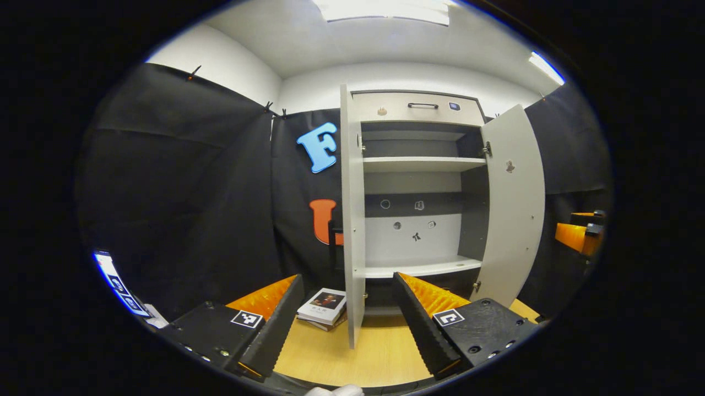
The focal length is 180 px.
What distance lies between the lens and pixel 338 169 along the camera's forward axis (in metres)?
0.95

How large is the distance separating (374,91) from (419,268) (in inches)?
26.50

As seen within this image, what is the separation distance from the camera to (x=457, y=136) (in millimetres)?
541

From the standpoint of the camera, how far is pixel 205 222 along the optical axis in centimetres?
58.7

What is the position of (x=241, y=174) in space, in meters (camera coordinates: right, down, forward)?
(-0.579, -0.164, 0.797)

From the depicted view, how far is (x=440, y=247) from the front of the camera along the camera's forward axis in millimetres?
649

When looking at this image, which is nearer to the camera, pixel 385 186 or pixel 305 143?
pixel 385 186

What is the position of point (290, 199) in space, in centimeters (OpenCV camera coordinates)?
(-34.7, -1.6, 97.3)

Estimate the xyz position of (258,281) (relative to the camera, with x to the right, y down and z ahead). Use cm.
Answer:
(-55.4, 54.0, 84.8)

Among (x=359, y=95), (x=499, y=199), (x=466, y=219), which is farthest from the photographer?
(x=466, y=219)

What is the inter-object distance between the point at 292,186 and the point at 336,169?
28.1 cm

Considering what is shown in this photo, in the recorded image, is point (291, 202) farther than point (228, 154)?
Yes

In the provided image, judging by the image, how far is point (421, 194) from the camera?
0.67 m

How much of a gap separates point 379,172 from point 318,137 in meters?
0.51

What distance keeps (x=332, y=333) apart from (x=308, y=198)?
769 millimetres

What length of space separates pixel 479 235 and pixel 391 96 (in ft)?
1.98

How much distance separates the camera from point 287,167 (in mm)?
982

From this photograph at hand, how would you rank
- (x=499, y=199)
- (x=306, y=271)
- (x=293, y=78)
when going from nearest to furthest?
(x=499, y=199), (x=306, y=271), (x=293, y=78)

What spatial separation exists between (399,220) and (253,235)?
776mm

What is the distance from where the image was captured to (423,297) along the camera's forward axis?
0.339ft

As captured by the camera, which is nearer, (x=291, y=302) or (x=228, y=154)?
(x=291, y=302)

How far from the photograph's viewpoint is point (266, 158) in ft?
3.17

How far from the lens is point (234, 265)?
0.71 metres
